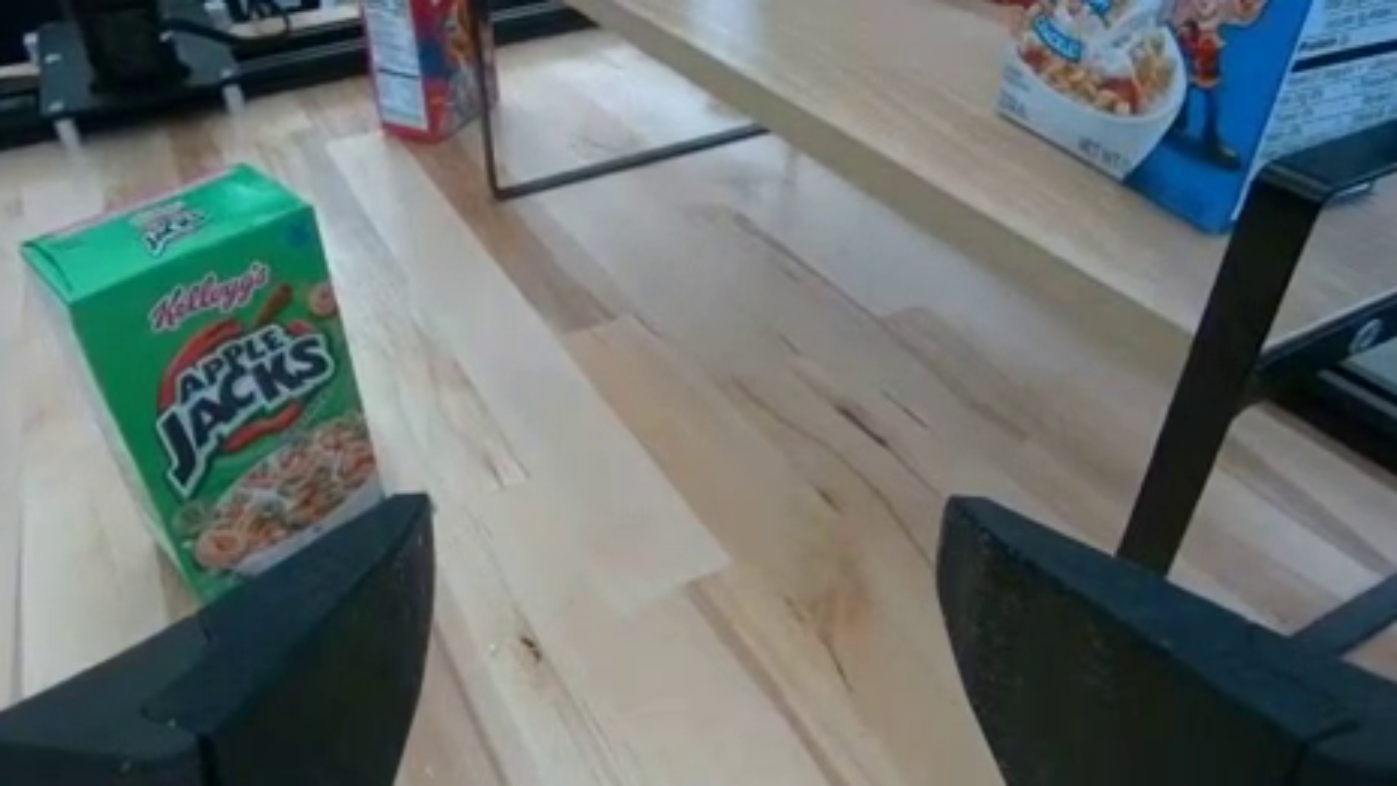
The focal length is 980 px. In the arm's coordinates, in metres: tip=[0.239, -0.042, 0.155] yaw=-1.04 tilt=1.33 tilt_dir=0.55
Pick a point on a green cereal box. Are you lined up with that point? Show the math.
Green cereal box: at (185, 281)
Where the gripper would land if lowered vertically: below the image
Error right in the image ≈ -0.129 m
Error up in the image ≈ 0.153 m
Image right, in the arm's axes = (cos(yaw), sin(yaw)) = (cos(-1.04), sin(-1.04)) = (0.506, -0.862)
Image up, in the arm's axes = (-sin(yaw), cos(yaw)) = (0.862, 0.506)
Move = error right × image right + error up × image up = -0.129 × (0.506, -0.862) + 0.153 × (0.862, 0.506) = (0.067, 0.189) m
Target = tip + move = (0.239, -0.042) + (0.067, 0.189) = (0.306, 0.147) m
Distance to move = √(0.067² + 0.189²) = 0.201 m
Lined up (within 0.02 m)? 0.201 ≥ 0.02, so no
